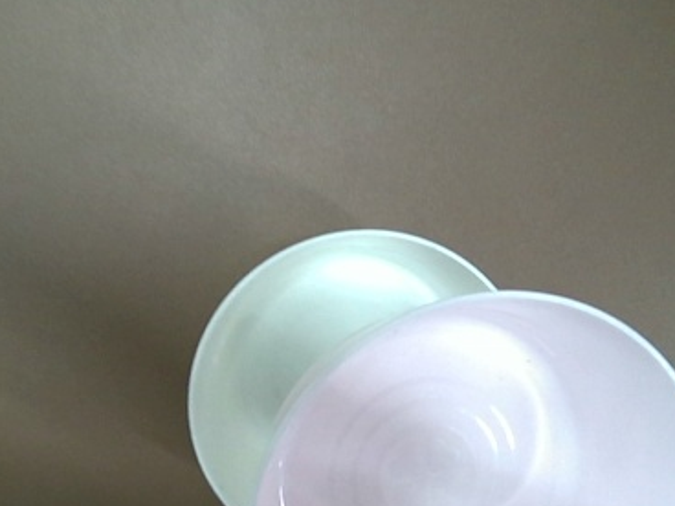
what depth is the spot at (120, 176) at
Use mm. 264mm
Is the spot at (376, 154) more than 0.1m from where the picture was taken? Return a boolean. true
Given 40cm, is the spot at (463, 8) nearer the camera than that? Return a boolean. true
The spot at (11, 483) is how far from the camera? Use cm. 27.4cm
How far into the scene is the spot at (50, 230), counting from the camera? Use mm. 263mm
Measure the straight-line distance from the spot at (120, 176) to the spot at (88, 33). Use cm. 5.2cm
